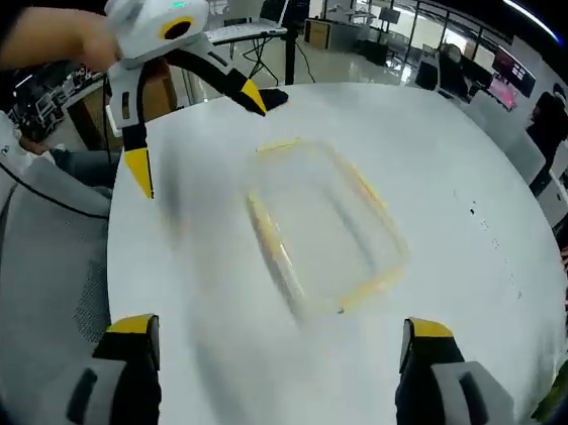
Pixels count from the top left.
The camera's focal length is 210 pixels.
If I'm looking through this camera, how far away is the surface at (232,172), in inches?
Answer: about 12.1in
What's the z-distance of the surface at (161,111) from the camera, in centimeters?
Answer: about 144.9cm
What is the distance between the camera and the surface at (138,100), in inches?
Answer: about 5.5in
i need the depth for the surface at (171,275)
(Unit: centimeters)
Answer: about 21.4cm
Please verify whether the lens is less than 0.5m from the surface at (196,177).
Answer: yep
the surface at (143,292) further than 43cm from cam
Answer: nope
